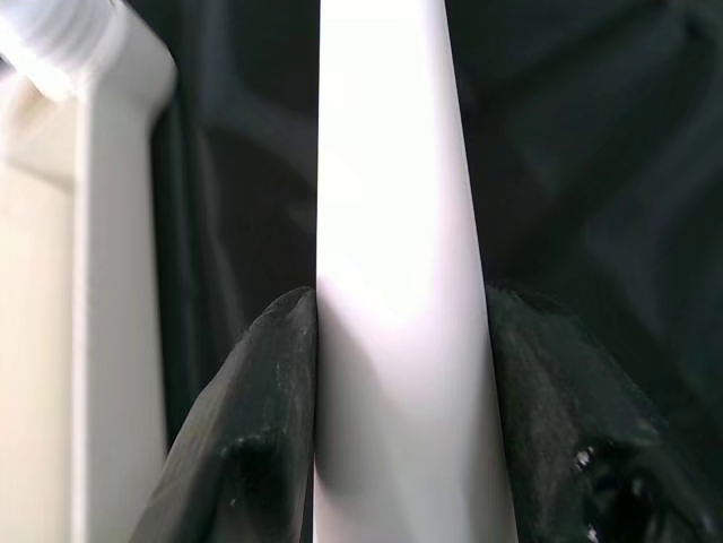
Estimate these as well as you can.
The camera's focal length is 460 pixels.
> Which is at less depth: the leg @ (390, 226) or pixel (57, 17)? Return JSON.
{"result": "leg @ (390, 226)"}
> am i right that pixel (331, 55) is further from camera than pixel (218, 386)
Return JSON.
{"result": true}
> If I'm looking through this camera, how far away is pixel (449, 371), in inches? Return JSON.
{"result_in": 3.0}
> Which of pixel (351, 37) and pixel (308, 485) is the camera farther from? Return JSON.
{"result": "pixel (351, 37)"}
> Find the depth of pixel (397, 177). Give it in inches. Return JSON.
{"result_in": 3.7}
